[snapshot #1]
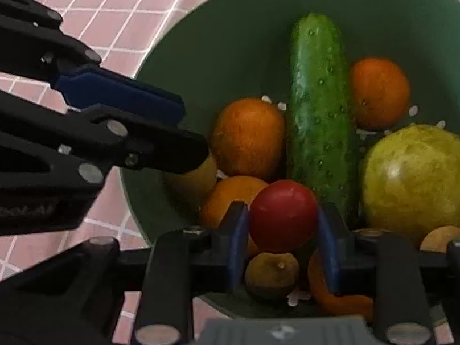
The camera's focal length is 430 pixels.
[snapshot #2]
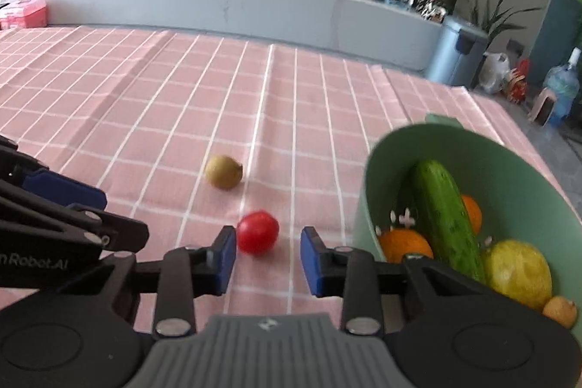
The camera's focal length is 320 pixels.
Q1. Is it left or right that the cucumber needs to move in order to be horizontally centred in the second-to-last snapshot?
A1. Left

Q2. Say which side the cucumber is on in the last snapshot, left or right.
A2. Right

